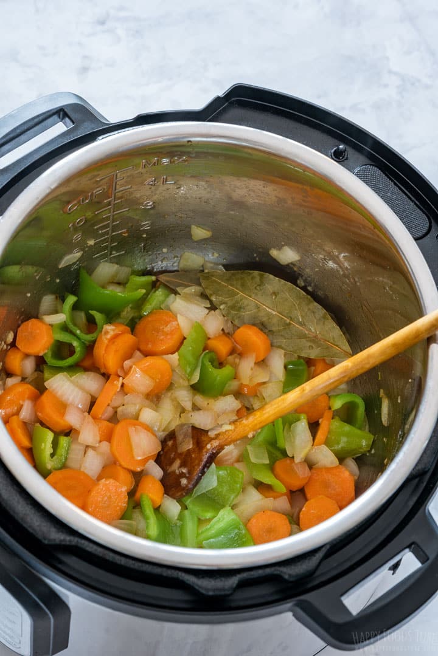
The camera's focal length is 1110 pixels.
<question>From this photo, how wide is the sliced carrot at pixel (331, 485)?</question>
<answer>It's about 1.0 inches across.</answer>
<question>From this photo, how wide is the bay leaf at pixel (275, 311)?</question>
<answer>It's about 1.3 inches across.</answer>
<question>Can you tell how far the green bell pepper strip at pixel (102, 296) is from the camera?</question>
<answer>That's 25.2 inches.</answer>
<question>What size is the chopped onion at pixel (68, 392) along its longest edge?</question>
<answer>My estimate is 1.0 inches.</answer>
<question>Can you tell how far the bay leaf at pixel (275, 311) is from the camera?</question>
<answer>It's 25.8 inches away.</answer>
